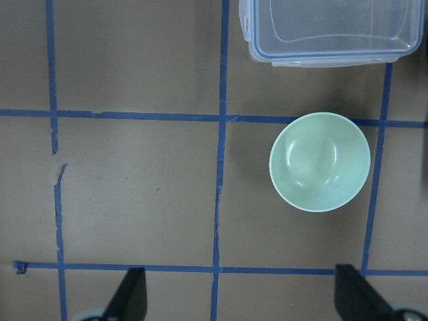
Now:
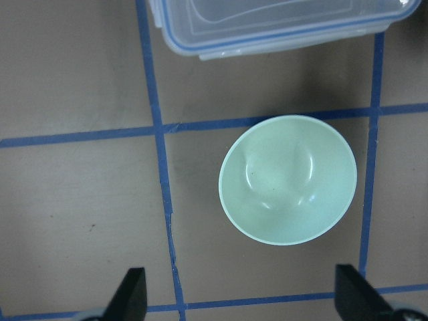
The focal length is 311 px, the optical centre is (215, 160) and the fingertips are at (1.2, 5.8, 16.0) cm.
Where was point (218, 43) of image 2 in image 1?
[286, 55]
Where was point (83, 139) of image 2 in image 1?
[164, 119]
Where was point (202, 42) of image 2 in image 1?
[276, 53]
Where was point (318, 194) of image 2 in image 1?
[338, 179]
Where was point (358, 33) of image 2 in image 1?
[377, 61]
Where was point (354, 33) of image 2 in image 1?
[375, 61]
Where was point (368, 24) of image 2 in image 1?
[385, 55]
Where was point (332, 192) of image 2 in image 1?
[350, 177]
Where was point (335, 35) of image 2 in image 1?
[362, 60]
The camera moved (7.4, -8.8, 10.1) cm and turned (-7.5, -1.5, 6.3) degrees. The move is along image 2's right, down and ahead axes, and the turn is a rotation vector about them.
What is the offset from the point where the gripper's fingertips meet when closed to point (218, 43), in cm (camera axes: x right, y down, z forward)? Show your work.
Same point in image 1: (286, 55)
Lens distortion: small
With the camera's turn undone = (286, 55) rotated by (7.5, 1.5, -6.3) degrees = (284, -2)
Disparity in x = 284 - 218 = 66 px
Pixels from centre = 284 - 215 = 69 px
Depth = (focal length * move right - pixels from centre * move ahead) / disparity = (311 * 7.4 - 69 * 10.1) / 66 = (2301.4 - 696.9) / 66 = 1604.5 / 66 = 24.3 cm
Right of the camera = (x - centre x) * depth / focal length = (218 - 215) * 24.3 / 311 = 0.2 cm
Down from the camera = (y - centre y) * depth / focal length = (43 - 160) * 24.3 / 311 = -9.1 cm
From the fingertips = (right, down, depth) - fingertips = (0.2, -9.1, 24.3) - (1.2, 5.8, 16.0) = (-1.0, -14.9, 8.3) cm
Between the fingers? no
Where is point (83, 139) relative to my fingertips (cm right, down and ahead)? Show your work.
Same point in image 1: (164, 119)
Lens distortion: small
With the camera's turn undone = (164, 119) rotated by (7.5, 1.5, -6.3) degrees = (165, 83)
Disparity in x = 165 - 83 = 82 px
Pixels from centre = 165 - 215 = -50 px
Depth = (focal length * move right - pixels from centre * move ahead) / disparity = (311 * 7.4 - (-50) * 10.1) / 82 = (2301.4 - (-505)) / 82 = 2806.4 / 82 = 34.2 cm
Right of the camera = (x - centre x) * depth / focal length = (83 - 215) * 34.2 / 311 = -14.5 cm
Down from the camera = (y - centre y) * depth / focal length = (139 - 160) * 34.2 / 311 = -2.3 cm
From the fingertips = (right, down, depth) - fingertips = (-14.5, -2.3, 34.2) - (1.2, 5.8, 16.0) = (-15.7, -8.1, 18.2) cm
Between the fingers? no
